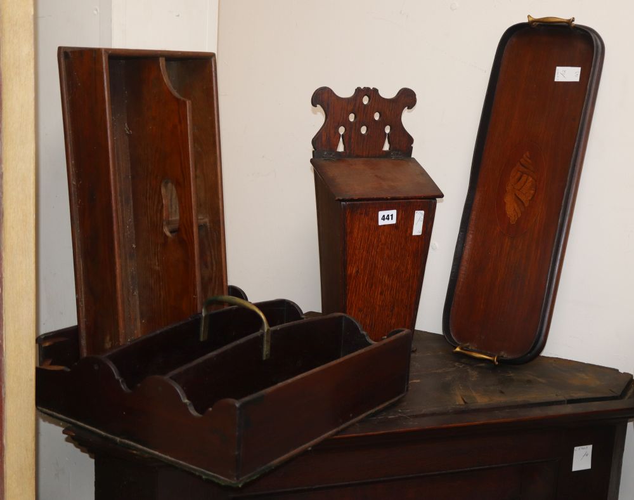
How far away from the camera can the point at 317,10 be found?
2094 millimetres

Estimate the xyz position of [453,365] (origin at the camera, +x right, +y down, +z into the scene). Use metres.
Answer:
(0.32, 0.27, 1.77)

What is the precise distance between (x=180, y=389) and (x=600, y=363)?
122 cm

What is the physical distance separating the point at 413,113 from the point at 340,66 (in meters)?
0.25

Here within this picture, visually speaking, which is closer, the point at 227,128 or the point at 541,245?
the point at 541,245

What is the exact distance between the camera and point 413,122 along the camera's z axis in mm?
2031

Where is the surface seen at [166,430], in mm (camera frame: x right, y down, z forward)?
(-240, 288, 1197)

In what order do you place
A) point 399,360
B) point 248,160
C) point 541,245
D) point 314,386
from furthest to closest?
point 248,160
point 541,245
point 399,360
point 314,386

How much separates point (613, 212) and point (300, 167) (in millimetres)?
863

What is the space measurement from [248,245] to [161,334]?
908mm

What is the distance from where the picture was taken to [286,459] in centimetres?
123

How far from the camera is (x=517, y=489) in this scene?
1.62 m

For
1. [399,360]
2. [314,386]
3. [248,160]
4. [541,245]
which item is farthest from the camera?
[248,160]

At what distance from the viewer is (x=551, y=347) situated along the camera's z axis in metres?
1.98

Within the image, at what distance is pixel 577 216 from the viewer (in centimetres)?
189

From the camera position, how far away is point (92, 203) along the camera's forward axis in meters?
1.43

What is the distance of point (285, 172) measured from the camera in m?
2.21

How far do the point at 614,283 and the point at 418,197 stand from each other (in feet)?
1.96

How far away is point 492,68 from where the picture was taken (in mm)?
1875

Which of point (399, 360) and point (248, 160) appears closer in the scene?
point (399, 360)

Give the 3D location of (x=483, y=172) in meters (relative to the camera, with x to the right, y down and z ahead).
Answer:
(0.42, -0.20, 1.90)

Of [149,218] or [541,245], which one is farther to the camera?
[541,245]

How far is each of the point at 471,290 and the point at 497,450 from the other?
46 cm
